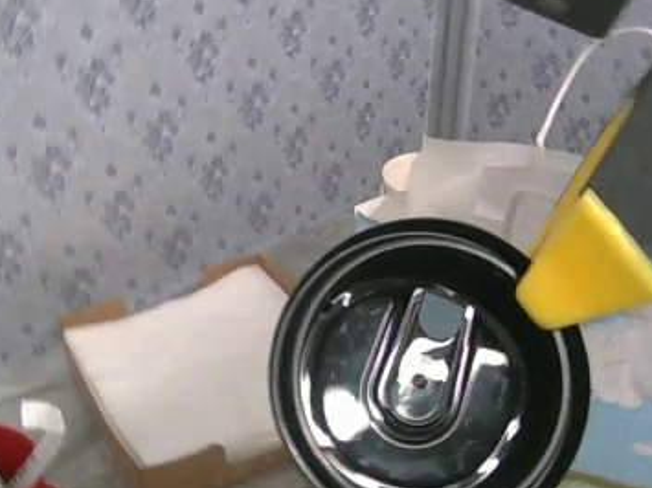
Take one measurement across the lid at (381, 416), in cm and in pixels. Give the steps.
Real size ≈ 7.9 cm
Edge pixels: (303, 471), (526, 315)
Size in pixels = √((526 − 303)² + (471 − 315)²) = 272 px
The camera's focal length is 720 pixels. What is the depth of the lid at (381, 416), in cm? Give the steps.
Distance from the camera = focal length × real size ÷ size in pixels = 720 × 7.9 ÷ 272 = 20.9 cm
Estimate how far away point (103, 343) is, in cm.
63.4
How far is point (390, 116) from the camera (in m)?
0.93
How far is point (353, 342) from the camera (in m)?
0.21
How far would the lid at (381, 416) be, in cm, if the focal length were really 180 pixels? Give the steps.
Distance from the camera = focal length × real size ÷ size in pixels = 180 × 7.9 ÷ 272 = 5.2 cm
